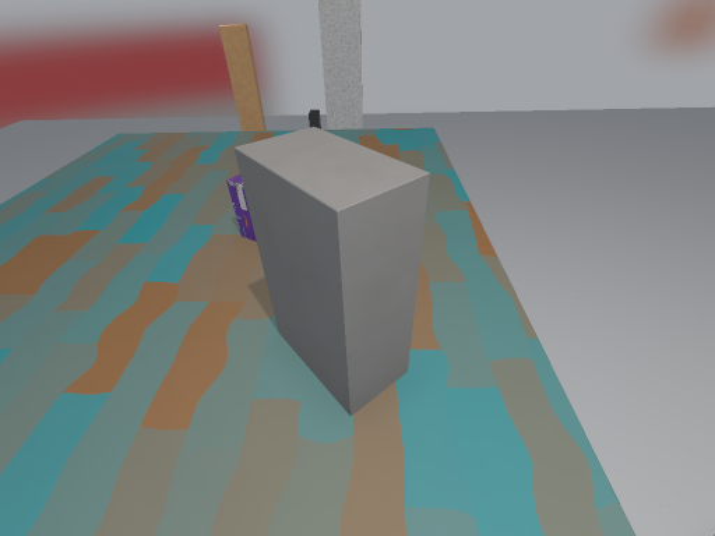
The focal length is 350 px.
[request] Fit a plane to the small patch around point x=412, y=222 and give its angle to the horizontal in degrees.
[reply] Around 90°.
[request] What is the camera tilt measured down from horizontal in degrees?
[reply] Around 39°.
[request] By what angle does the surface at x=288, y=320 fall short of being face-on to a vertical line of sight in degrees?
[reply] Around 90°.
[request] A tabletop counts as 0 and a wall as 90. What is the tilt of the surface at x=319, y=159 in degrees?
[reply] Around 0°.
